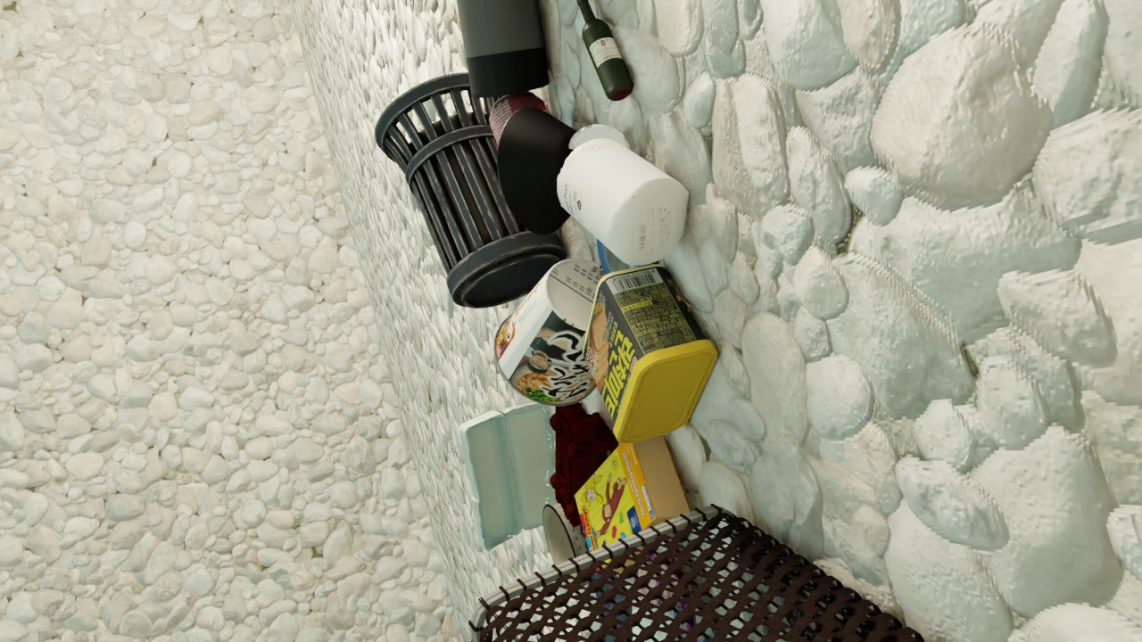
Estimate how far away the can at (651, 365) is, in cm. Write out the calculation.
Edges: (651, 264), (651, 438)
Real span ≈ 15.4 cm
Span in pixels = 438 - 264 = 174 px
Focal length ≈ 820 px
Distance = focal length × real span / span in pixels = 820 × 15.4 / 174 = 72.6 cm
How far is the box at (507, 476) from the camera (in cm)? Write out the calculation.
Edges: (493, 411), (515, 535)
Real span ≈ 17.8 cm
Span in pixels = √((515 - 493)² + (535 - 411)²) = 126 px
Distance = focal length × real span / span in pixels = 820 × 17.8 / 126 = 115.8 cm
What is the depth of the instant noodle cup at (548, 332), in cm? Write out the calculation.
Edges: (562, 260), (561, 406)
Real span ≈ 15.0 cm
Span in pixels = √((562 - 561)² + (406 - 260)²) = 146 px
Distance = focal length × real span / span in pixels = 820 × 15.0 / 146 = 84.2 cm
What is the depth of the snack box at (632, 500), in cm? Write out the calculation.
Edges: (577, 509), (676, 469)
Real span ≈ 10.6 cm
Span in pixels = √((676 - 577)² + (509 - 469)²) = 107 px
Distance = focal length × real span / span in pixels = 820 × 10.6 / 107 = 81.2 cm
